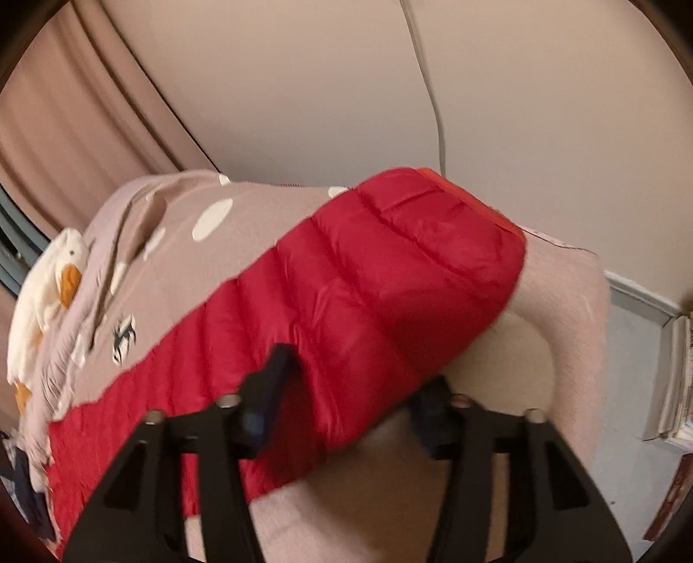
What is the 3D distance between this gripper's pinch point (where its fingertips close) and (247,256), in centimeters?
13.7

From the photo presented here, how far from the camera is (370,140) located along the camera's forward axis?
0.582 m

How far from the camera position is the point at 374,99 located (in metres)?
0.468

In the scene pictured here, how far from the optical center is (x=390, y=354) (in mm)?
84

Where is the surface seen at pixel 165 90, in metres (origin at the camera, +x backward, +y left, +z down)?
(-0.798, 0.880, -0.928)

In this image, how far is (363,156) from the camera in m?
0.649

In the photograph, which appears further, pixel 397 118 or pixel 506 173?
pixel 397 118

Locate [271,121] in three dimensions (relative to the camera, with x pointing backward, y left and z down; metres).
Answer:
(-0.710, 0.240, -0.510)

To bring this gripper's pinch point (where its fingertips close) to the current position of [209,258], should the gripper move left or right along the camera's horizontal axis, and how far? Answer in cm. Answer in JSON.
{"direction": "left", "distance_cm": 14.0}

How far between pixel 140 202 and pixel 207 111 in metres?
0.686

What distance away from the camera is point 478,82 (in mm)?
307

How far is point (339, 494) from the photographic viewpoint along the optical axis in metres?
0.092

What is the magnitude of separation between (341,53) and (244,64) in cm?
34.4

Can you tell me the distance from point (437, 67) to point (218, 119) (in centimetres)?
88.7

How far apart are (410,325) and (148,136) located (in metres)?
1.482

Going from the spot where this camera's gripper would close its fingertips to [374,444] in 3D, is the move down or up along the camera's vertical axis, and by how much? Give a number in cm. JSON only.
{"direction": "down", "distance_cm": 3.6}

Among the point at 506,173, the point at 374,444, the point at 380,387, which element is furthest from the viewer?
the point at 506,173

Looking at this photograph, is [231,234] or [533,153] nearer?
[231,234]

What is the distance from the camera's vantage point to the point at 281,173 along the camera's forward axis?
946 mm

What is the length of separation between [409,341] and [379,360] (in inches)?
0.47

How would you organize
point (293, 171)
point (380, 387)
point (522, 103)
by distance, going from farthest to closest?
point (293, 171), point (522, 103), point (380, 387)

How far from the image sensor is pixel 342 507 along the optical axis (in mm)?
88

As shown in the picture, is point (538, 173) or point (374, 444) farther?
point (538, 173)

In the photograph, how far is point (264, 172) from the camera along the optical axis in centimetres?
101.5

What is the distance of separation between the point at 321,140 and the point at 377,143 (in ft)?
0.617

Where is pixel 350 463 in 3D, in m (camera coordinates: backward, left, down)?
(-0.100, -0.002, 0.082)

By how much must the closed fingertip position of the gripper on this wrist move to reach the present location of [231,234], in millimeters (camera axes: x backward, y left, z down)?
(-122, 119, -85)
